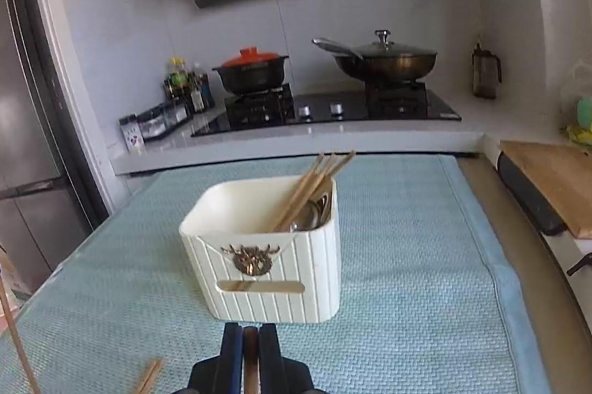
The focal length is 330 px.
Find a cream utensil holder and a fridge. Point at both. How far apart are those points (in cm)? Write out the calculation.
Cream utensil holder: pixel (254, 275), depth ≈ 34.1 cm
Fridge: pixel (17, 151), depth ≈ 99.6 cm
Difference in the image plane ≈ 95.3 cm
Depth difference = 99.6 - 34.1 = 65.5 cm
Straight-line distance = √(difference in the image plane² + depth difference²) = √(95.3² + 65.5²) = 115.6 cm
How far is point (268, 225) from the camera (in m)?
0.445
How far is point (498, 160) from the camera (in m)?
0.500
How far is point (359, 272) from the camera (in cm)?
42.1
